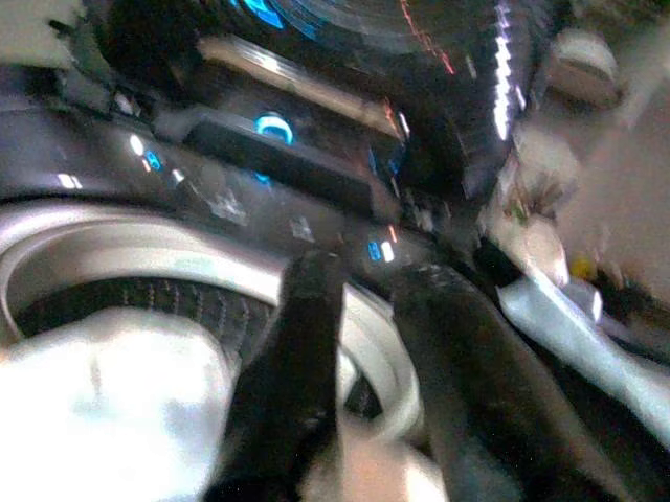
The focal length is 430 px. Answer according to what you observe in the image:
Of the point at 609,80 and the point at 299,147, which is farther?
the point at 609,80

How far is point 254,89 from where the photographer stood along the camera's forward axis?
44.5cm

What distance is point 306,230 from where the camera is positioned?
50.2 cm

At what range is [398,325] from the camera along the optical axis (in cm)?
8.9

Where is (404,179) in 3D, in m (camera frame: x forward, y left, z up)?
(0.468, -0.077, 0.074)

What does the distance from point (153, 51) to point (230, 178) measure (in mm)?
148

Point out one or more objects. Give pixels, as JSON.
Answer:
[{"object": "white cloth", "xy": [106, 419]}]

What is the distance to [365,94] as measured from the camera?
0.419m

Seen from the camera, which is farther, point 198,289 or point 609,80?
point 609,80

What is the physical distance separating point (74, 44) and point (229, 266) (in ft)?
0.978

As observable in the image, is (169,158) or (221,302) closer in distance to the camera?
(169,158)

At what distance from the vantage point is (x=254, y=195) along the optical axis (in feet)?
1.614

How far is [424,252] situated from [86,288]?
1.266 ft

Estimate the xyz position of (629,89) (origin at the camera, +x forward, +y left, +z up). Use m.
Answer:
(1.027, -0.726, 0.387)

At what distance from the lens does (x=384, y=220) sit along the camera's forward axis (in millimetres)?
491

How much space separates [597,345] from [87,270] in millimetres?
485

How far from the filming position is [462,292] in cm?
8.1

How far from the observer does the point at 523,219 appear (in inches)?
45.50
